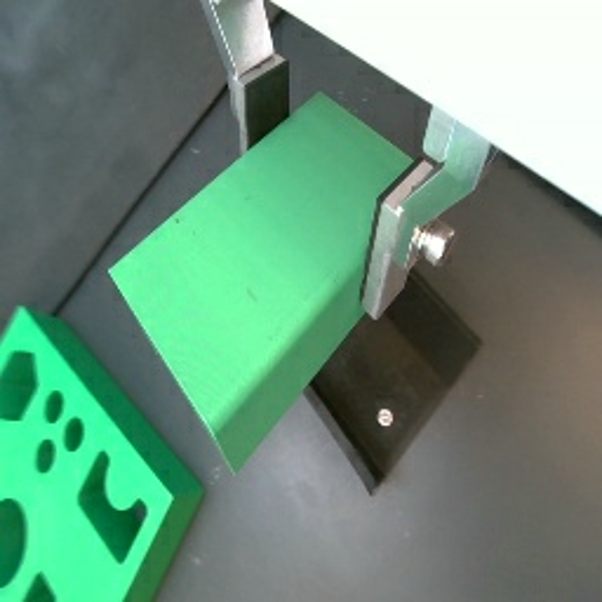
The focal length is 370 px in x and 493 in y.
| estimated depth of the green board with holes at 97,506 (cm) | 31.1 |
